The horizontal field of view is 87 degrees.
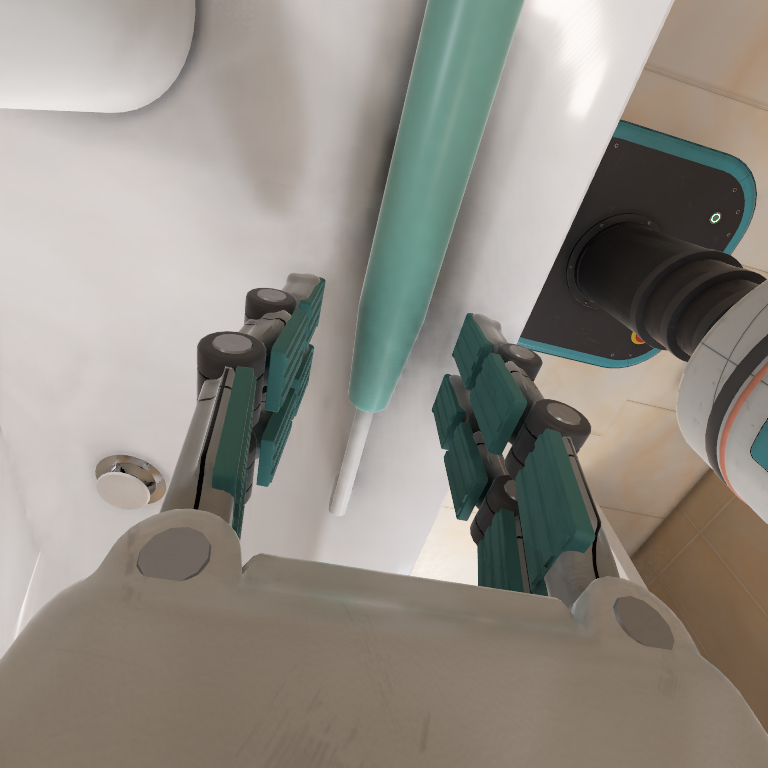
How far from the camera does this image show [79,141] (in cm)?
14.9

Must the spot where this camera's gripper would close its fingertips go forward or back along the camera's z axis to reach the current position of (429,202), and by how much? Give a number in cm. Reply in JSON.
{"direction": "back", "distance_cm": 1.8}

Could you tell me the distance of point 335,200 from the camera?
0.157m

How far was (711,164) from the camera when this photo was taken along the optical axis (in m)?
0.756

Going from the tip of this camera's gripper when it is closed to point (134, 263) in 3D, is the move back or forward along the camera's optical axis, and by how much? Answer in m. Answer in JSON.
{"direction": "forward", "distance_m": 0.055}

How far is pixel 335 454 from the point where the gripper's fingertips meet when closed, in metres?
0.095

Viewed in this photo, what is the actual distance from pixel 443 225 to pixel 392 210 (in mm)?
18

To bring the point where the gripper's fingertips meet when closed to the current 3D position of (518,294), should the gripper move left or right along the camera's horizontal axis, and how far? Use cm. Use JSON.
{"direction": "right", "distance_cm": 5.9}

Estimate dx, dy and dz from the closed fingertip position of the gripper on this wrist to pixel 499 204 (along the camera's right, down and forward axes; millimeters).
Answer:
(45, -66, 8)

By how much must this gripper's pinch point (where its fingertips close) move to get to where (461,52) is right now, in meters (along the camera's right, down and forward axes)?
(0.022, -0.088, -0.037)

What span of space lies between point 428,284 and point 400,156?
1.66 inches

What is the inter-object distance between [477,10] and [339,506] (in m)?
0.198

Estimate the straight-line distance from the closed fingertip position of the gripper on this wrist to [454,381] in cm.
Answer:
3.3

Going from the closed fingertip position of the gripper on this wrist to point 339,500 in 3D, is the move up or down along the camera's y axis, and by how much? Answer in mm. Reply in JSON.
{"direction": "down", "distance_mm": 64}

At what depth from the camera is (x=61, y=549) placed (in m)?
0.392

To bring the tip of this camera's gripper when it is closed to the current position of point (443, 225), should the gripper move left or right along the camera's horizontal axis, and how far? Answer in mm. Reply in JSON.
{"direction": "right", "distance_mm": 20}

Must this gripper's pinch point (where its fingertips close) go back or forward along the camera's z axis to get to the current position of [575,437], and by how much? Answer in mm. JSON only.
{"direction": "back", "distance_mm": 52}

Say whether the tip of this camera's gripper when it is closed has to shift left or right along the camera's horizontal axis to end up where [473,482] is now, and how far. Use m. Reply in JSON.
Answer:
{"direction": "right", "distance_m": 0.027}

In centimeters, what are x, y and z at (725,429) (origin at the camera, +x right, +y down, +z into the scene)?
(33.5, 4.5, 39.7)

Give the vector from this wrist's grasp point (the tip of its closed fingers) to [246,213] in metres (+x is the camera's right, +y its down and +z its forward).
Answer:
(-0.057, -0.067, 0.019)
